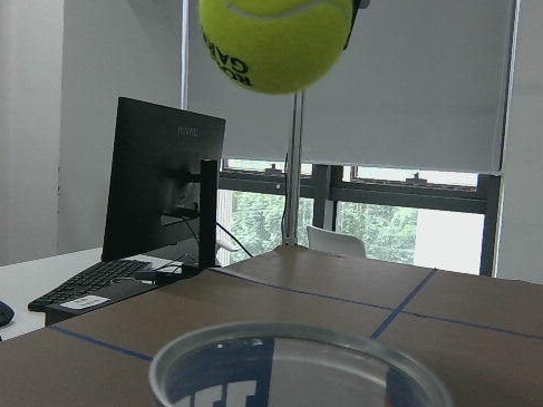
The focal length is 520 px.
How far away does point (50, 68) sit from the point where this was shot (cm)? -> It's roughly 208.4cm from the lens.
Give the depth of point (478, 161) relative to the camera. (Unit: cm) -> Somewhere near 229.0cm.
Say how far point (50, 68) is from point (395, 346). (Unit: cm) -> It comes to 188.0cm.
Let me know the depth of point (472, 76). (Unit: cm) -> Looks like 226.7cm.
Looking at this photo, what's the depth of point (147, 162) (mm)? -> About 1048mm from the camera.
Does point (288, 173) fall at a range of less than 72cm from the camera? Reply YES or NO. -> NO
